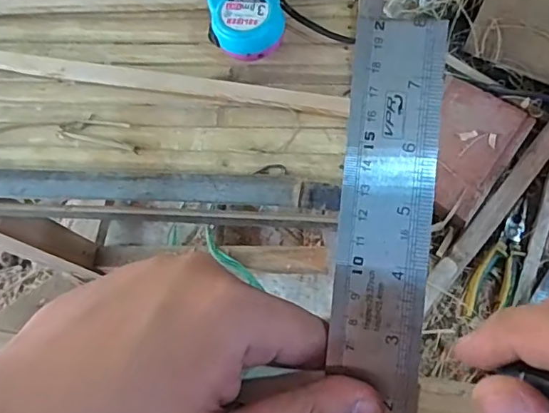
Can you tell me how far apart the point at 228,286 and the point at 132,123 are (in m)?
0.278

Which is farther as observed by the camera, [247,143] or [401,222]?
[247,143]

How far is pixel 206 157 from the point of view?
1.374ft

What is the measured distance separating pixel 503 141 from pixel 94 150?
0.528 meters

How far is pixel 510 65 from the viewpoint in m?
0.753

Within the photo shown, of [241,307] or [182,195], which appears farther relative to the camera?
[182,195]

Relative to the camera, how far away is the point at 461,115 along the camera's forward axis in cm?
71.7

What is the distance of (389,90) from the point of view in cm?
20.6

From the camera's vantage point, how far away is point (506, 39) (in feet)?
2.428

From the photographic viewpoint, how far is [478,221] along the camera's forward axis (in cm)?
70.8

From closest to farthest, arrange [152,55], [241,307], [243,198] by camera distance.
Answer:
[241,307]
[243,198]
[152,55]

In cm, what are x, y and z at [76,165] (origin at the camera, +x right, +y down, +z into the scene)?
(-15.4, -3.2, 42.4)

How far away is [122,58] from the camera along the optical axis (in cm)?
44.8

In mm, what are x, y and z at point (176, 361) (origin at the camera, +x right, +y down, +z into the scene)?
(-31, 49, 176)

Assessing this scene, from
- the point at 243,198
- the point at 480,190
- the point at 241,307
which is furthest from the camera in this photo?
the point at 480,190

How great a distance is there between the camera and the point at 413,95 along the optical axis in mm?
205

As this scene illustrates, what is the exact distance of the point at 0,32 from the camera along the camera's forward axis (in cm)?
47.1

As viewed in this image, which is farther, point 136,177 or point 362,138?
point 136,177

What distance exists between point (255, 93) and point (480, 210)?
43.2cm

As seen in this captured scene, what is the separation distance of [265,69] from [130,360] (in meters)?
0.311

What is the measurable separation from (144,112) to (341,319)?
28.9 centimetres

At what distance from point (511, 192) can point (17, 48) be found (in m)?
0.610

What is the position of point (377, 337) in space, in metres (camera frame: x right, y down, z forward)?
(0.040, 0.051, 0.210)
